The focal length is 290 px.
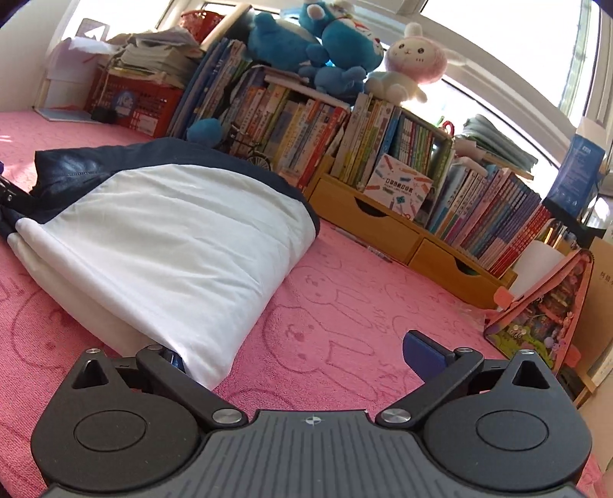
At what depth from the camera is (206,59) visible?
19.19 inches

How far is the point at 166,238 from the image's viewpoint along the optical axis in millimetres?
159

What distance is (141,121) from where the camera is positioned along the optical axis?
0.539m

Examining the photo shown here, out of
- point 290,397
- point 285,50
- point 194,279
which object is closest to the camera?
point 194,279

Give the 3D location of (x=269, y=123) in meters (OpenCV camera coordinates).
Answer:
(-0.093, -0.307, 0.568)

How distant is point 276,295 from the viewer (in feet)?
0.847

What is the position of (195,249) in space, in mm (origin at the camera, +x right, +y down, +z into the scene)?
(-69, -9, 160)

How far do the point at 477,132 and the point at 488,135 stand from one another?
0.027 m

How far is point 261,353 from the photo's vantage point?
185 mm

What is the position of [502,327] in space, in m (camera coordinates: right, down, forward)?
(0.333, 0.110, 0.418)

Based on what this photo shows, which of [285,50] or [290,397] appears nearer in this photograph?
[290,397]

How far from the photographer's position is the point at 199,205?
0.219 metres

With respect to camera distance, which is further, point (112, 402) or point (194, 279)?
point (194, 279)

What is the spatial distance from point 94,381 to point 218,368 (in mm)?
56

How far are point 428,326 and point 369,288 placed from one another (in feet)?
0.323

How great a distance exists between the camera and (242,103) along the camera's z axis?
0.550 metres

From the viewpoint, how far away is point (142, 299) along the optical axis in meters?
0.117

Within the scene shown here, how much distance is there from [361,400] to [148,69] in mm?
718

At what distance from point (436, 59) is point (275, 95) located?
38.2 centimetres

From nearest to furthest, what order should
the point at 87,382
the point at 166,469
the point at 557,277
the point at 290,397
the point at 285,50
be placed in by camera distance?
the point at 166,469, the point at 87,382, the point at 290,397, the point at 557,277, the point at 285,50

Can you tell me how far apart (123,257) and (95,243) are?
0.029 m

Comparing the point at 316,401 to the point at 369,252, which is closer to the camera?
the point at 316,401

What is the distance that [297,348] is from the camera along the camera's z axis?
20.7 centimetres
